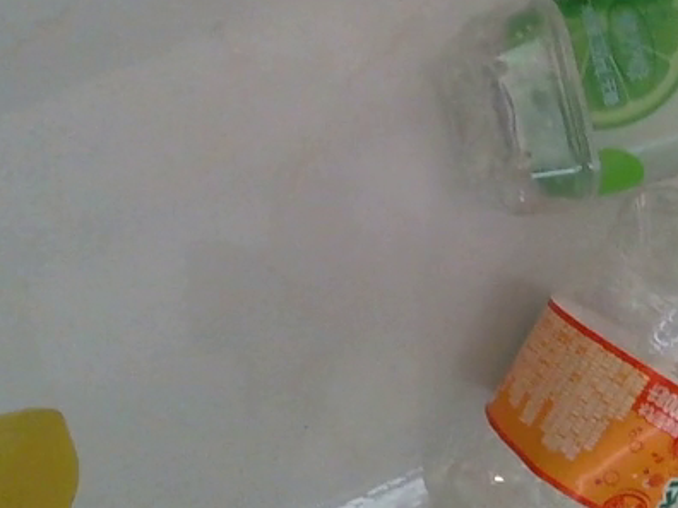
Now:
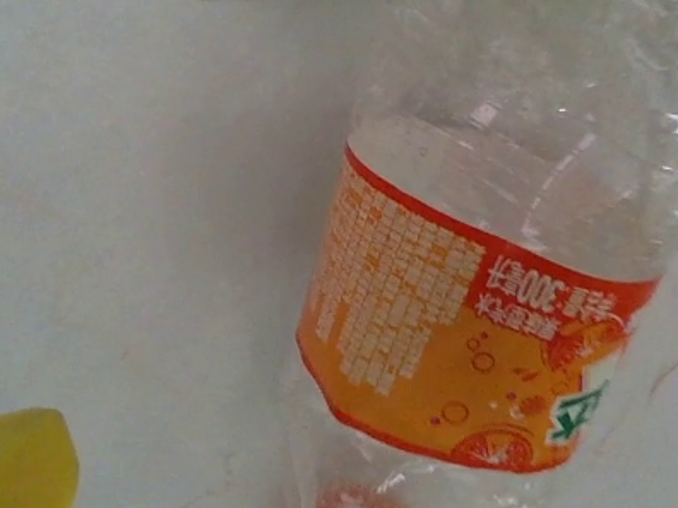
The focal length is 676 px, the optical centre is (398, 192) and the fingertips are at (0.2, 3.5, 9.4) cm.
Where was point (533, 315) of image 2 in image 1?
[670, 420]
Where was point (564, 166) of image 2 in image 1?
out of view
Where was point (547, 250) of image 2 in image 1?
out of view
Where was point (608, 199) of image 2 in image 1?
out of view
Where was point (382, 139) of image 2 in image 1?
[592, 308]
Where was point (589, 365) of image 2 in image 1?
out of view
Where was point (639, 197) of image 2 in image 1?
out of view
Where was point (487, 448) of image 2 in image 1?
[623, 507]
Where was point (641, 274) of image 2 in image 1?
out of view
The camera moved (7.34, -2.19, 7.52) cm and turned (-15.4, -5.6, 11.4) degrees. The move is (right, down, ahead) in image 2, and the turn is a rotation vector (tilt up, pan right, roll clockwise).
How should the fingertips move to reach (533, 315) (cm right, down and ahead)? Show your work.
In image 1: (670, 420)
Lens distortion: small
Without the rotation = (670, 420) rotated by (15.4, 5.6, -11.4) degrees = (759, 173)
Shift in x = 759 - 533 = 226 px
Pixels from centre = 759 - 398 = 361 px
Depth = (focal length · move right - pixels from centre · move ahead) / shift = (676 · 7.34 - 361 · 7.52) / 226 = (4961.84 - 2714.72) / 226 = 2247.12 / 226 = 9.9 cm
Right of the camera = (x - centre x) · depth / focal length = (533 - 398) · 9.9 / 676 = 2.0 cm
Down from the camera = (y - centre y) · depth / focal length = (315 - 192) · 9.9 / 676 = 1.8 cm
Offset = (right, down, depth) - fingertips = (2.0, 1.8, 9.9) - (0.2, 3.5, 9.4) = (1.8, -1.7, 0.5) cm
Between the fingers? maybe
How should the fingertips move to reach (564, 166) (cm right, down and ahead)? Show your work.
In image 1: out of view, so can't triangulate
Depth by eye ≈ 9.2 cm
Right of the camera = (x - centre x) · depth / focal length = (564 - 398) · 9.2 / 676 = 2.3 cm
Down from the camera = (y - centre y) · depth / focal length = (166 - 192) · 9.2 / 676 = -0.4 cm
Offset = (right, down, depth) - fingertips = (2.3, -0.4, 9.2) - (0.2, 3.5, 9.4) = (2.1, -3.9, -0.2) cm
Between the fingers? no
